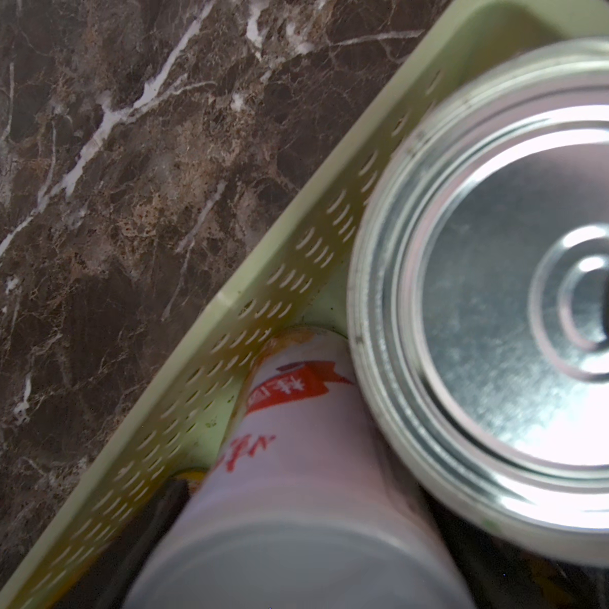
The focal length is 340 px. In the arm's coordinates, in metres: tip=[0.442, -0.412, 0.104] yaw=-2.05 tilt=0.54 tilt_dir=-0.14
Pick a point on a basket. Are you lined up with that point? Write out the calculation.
Basket: at (446, 60)
Going straight down, the gripper lands at: (334, 412)
Offset right in the picture: about 0.040 m
Offset up in the picture: about 0.112 m
Picture right, in the arm's axes = (cos(yaw), sin(yaw)) = (cos(-2.05), sin(-2.05)) = (-0.461, -0.887)
Picture up, in the arm's axes = (-sin(yaw), cos(yaw)) = (0.887, -0.461)
Move = offset right * picture right + offset up * picture up = 0.040 * (-0.461, -0.887) + 0.112 * (0.887, -0.461) = (0.081, -0.087) m
Target = tip + move = (0.442, -0.412) + (0.081, -0.087) = (0.523, -0.499) m
Distance to move = sqrt(0.081^2 + (-0.087)^2) = 0.119 m
Lined up (within 0.02 m)? 0.119 >= 0.02, so no
